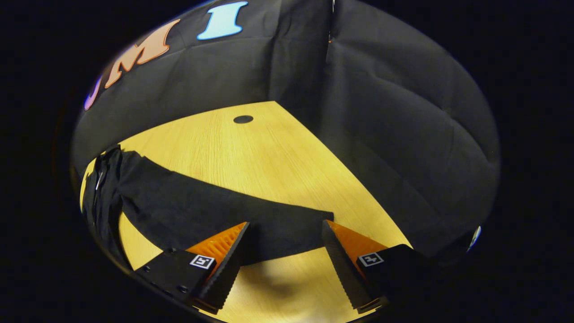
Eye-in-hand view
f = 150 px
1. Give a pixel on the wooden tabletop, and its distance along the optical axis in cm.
(x=269, y=152), 24.6 cm
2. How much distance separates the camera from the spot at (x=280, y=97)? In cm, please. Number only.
53.8
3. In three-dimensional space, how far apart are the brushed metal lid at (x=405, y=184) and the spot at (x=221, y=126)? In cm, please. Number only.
not in view
